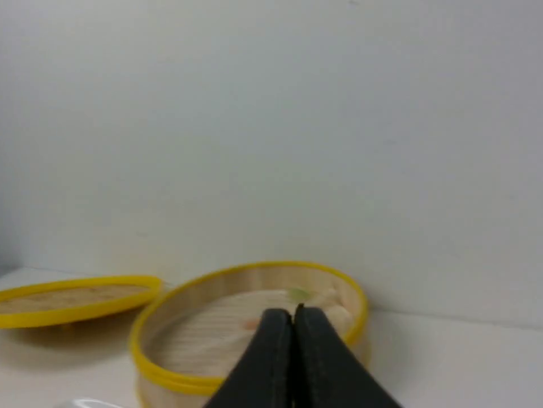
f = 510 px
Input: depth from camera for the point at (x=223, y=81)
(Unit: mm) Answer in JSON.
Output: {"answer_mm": 667}
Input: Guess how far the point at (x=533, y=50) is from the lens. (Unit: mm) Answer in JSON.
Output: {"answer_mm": 501}
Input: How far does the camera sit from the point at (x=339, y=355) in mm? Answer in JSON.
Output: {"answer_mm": 91}
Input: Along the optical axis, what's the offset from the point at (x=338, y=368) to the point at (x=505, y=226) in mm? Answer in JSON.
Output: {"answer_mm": 483}
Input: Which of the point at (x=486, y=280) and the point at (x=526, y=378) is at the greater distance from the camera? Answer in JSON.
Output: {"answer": "point at (x=486, y=280)"}
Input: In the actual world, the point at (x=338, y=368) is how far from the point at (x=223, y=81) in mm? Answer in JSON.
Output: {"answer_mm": 614}
